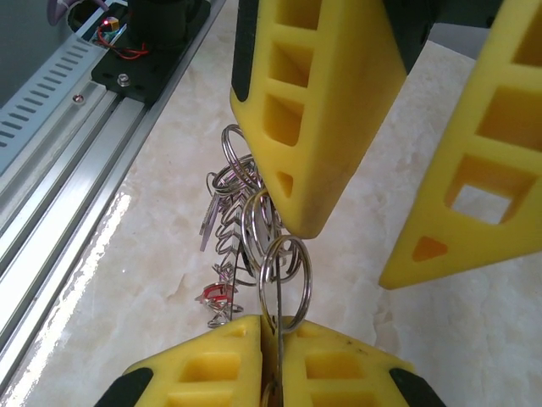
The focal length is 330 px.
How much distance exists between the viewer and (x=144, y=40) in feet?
1.224

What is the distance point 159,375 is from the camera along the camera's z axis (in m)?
0.062

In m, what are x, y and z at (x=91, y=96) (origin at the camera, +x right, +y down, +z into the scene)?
(-0.186, -0.115, 0.342)

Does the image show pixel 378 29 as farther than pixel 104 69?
No

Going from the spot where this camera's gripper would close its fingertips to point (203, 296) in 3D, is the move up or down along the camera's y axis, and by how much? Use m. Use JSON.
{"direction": "down", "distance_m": 0.038}

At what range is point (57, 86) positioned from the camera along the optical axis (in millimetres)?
337

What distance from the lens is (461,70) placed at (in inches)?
21.94

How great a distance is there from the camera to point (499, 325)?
0.345 metres

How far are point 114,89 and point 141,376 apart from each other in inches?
14.01

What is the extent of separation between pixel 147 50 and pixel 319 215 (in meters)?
0.370

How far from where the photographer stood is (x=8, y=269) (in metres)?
0.252

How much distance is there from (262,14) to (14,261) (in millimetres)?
283

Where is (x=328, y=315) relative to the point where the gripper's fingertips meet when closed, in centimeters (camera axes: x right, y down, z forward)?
(5.1, 6.3, 20.8)

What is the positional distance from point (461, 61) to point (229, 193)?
60.8cm

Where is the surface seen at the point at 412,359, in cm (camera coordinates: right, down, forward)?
(13.0, 14.0, 30.4)

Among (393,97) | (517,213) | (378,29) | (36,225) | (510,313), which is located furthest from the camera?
(510,313)

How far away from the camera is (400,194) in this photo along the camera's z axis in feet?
1.286

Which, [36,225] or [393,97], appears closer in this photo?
[393,97]

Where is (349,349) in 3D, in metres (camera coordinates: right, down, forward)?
(0.017, 0.030, 0.071)

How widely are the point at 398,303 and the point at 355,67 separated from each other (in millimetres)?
303

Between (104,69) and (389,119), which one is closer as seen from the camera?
(104,69)

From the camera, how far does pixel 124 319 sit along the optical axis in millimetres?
257

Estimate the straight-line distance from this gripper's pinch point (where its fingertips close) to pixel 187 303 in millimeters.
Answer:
200

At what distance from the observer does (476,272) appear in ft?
1.208

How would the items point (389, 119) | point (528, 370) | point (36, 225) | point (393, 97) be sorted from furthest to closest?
1. point (389, 119)
2. point (528, 370)
3. point (36, 225)
4. point (393, 97)

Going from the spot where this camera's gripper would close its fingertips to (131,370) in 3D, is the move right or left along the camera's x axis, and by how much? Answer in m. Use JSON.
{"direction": "left", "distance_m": 0.028}

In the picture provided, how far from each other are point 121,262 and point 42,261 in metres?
0.058
